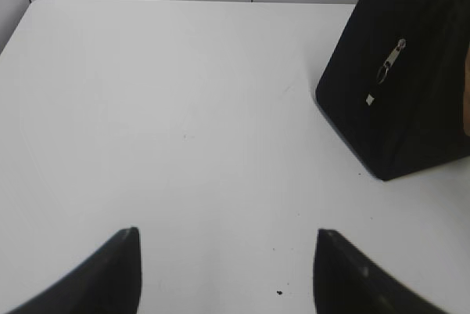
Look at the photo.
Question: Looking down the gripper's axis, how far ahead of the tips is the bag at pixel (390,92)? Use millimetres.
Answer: 284 millimetres.

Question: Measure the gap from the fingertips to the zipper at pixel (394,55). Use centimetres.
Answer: 33.2 centimetres.

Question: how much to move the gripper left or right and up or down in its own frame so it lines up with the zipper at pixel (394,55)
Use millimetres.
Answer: Right 166 millimetres and up 27 millimetres.

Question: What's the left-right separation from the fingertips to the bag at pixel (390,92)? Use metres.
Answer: Right 0.167 metres.

